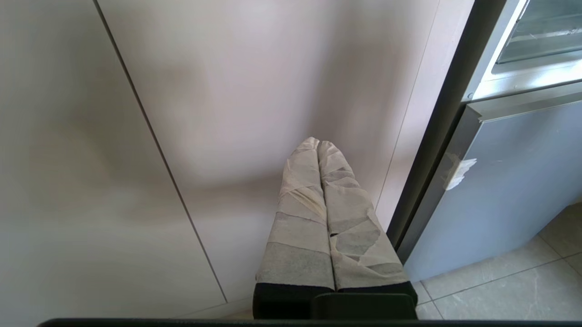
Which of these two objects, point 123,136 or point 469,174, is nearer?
point 123,136

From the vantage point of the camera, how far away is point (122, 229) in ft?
1.92

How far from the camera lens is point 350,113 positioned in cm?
54.7

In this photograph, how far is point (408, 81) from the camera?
53.6 centimetres

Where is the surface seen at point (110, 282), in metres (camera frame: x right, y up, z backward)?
(-0.427, -0.275, -0.702)

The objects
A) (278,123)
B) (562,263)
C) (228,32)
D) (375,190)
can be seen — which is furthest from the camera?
(562,263)

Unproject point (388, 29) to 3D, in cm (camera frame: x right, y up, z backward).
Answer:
(14.6, 20.7, -44.9)

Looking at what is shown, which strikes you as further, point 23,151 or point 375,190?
point 375,190

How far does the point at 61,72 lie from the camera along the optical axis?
1.190 ft

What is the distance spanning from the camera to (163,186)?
21.14 inches

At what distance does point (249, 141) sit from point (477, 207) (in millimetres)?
653

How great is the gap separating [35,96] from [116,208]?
23.6cm

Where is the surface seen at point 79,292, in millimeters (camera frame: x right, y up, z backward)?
(-496, -297, -695)

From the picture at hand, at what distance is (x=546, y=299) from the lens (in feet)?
3.62

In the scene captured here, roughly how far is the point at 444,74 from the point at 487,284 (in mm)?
978

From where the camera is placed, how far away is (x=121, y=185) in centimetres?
50.8

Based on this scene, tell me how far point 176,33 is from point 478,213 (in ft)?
2.80

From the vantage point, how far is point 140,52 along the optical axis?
371 millimetres

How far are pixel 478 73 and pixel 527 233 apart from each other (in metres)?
0.86

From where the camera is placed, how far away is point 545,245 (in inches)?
49.33

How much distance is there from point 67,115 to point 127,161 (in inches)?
4.11

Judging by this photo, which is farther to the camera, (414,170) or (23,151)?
(414,170)

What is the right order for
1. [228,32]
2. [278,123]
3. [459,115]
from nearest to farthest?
[228,32]
[278,123]
[459,115]
